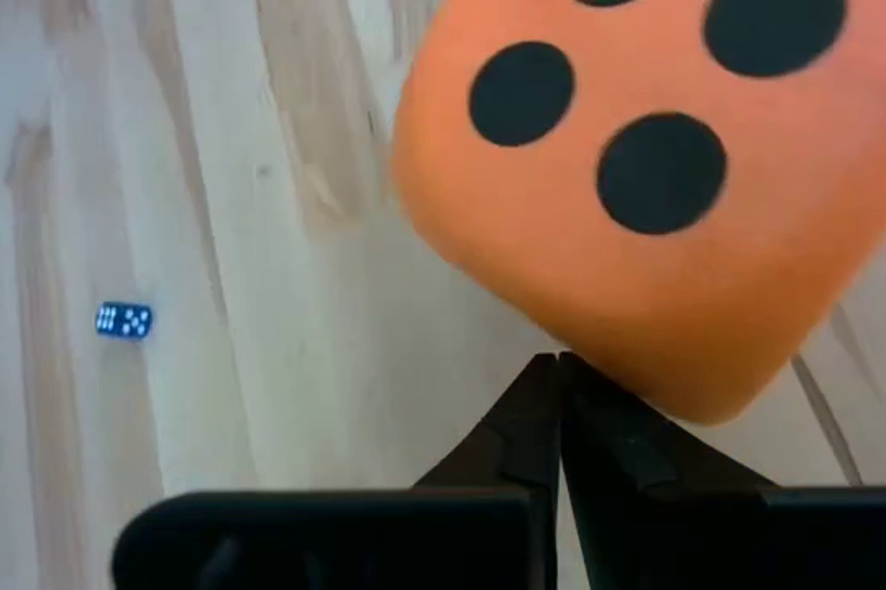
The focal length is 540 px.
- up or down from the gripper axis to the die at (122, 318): down
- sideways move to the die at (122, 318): left: 16.8cm
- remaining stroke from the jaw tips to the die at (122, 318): 9.8cm
